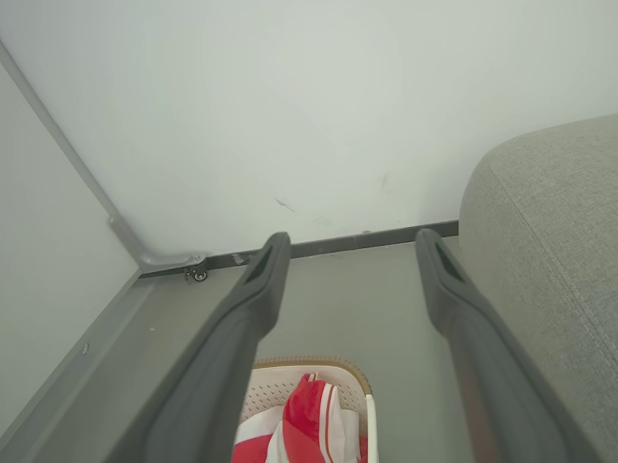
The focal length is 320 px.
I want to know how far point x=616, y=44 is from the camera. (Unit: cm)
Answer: 52.9 cm
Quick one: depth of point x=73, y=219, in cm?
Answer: 86.8 cm
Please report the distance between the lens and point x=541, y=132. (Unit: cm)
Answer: 41.9 cm
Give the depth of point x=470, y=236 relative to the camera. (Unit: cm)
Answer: 43.7 cm
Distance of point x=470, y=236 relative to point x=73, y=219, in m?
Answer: 0.944 m
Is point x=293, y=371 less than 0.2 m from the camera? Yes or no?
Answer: No
